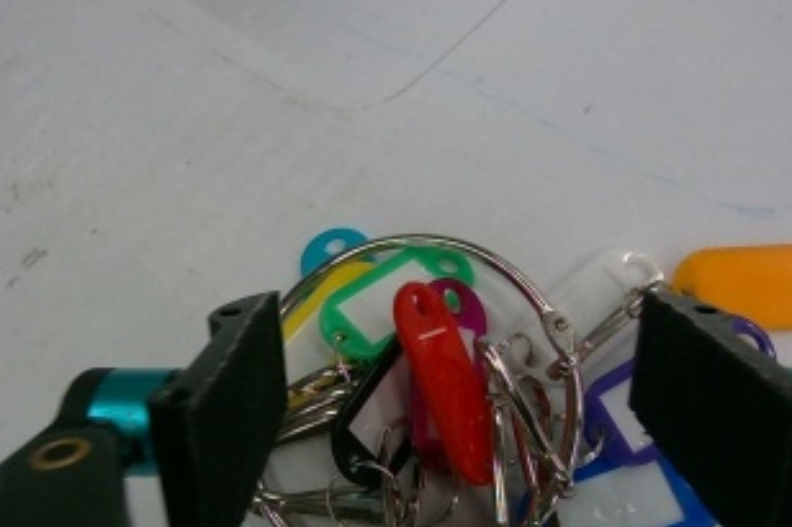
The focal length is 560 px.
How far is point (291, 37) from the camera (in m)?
0.213
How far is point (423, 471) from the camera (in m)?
0.126
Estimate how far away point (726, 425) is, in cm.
7.5
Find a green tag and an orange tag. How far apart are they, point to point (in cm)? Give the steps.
Green tag: at (376, 309), depth ≈ 13.9 cm
Orange tag: at (772, 284), depth ≈ 13.8 cm
Offset across the image ≈ 9.8 cm
Depth offset = 13.9 - 13.8 = 0.1 cm
Straight-line distance = sqrt(offset across the image^2 + depth offset^2) = sqrt(9.8^2 + 0.1^2) = 9.8 cm
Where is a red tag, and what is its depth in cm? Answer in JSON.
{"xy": [446, 379], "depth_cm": 11.8}
